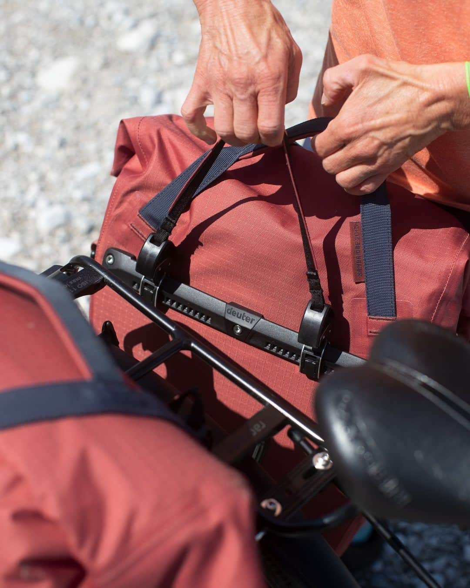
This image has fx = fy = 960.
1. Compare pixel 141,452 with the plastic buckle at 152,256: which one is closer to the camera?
pixel 141,452
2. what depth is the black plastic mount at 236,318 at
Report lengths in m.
0.966
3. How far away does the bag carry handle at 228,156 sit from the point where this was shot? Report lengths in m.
0.991
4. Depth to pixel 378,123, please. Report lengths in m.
0.903
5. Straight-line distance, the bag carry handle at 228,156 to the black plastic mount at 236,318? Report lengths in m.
0.169
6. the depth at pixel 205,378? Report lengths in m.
1.001
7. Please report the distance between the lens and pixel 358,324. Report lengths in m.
0.950
